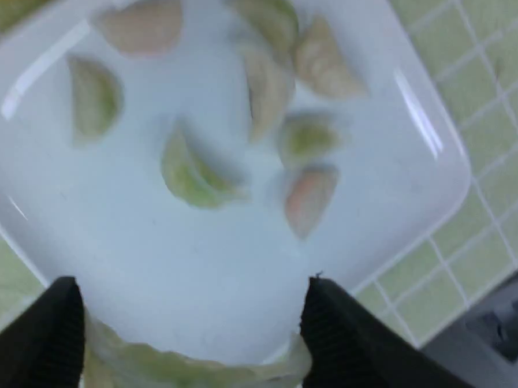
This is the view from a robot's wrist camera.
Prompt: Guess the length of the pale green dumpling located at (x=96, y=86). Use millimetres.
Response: 39

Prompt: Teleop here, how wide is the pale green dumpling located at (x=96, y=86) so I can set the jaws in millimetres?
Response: 25

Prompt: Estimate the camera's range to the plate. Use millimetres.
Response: 289

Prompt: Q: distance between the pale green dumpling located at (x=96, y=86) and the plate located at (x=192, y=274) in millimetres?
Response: 114

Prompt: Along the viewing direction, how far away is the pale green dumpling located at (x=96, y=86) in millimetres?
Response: 254

